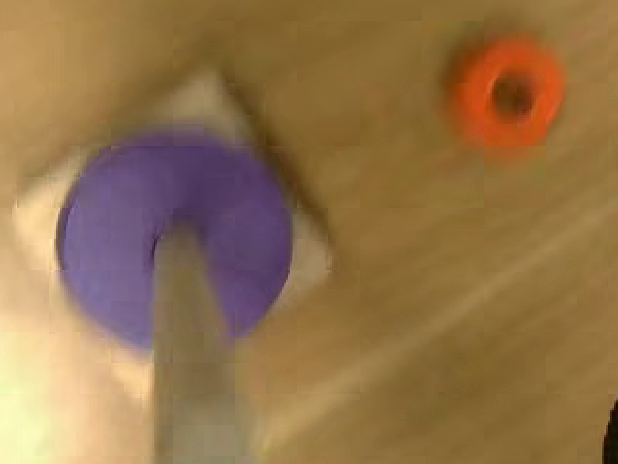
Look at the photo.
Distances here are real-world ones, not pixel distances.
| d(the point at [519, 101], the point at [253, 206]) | 11.4 centimeters |
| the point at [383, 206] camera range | 29.8 centimeters |
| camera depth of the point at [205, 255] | 23.9 centimeters |
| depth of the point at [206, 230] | 24.0 centimeters |
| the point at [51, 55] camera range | 26.2 centimeters |
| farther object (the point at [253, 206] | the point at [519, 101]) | the point at [519, 101] |
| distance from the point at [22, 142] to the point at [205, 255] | 8.5 centimeters |
